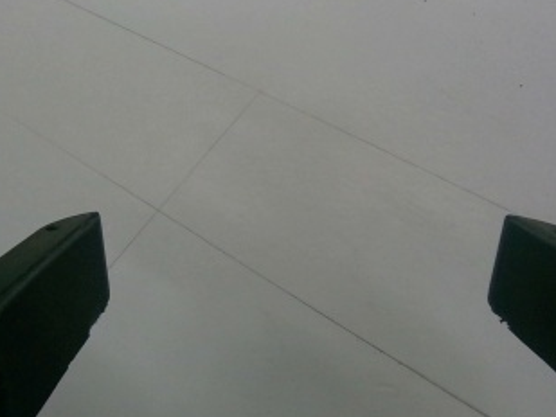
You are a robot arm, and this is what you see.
- How far is the spot at (153, 211) from me, looking through this camera? [centimeters] No need to be exact.
- Depth: 20cm.
- Please tell me the depth of the spot at (186, 186) as seen from the camera. [centimeters] No need to be exact.
- About 20cm.
- How far apart, point to point, are the spot at (198, 243) and the spot at (40, 239)? [centimeters] No need to be exact.
- It's about 12cm.
- Tell me if the spot at (198, 243) is nearer to the camera than 46cm. (Y/N)
- Y.
- Give me the direct distance from the spot at (153, 211) to the spot at (42, 164). [centimeters] No need to be exact.
- The distance is about 7cm.
- Give the depth of the spot at (40, 239) relative to the camera. [centimeters] No need to be exact.
- Looks like 7cm.
- Depth estimate for the spot at (42, 164), please. [centimeters] No need to be exact.
- Estimated at 21cm.
